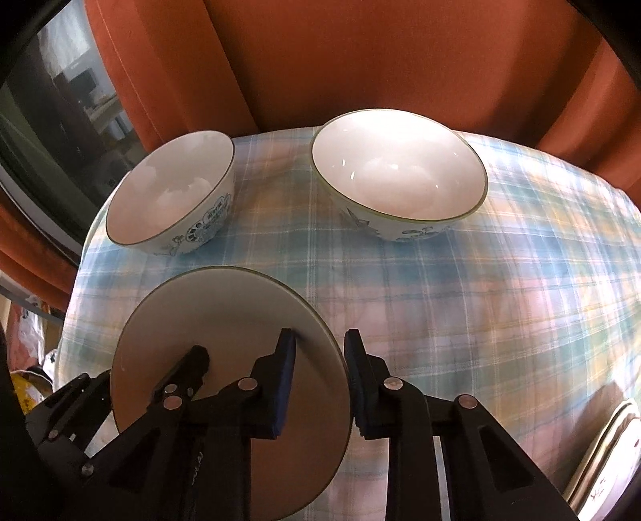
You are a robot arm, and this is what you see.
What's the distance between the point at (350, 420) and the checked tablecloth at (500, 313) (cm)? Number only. 15.8
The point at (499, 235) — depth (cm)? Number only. 18.6
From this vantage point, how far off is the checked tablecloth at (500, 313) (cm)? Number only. 15.7
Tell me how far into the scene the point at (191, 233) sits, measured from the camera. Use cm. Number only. 14.7
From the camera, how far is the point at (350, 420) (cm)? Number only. 7.7
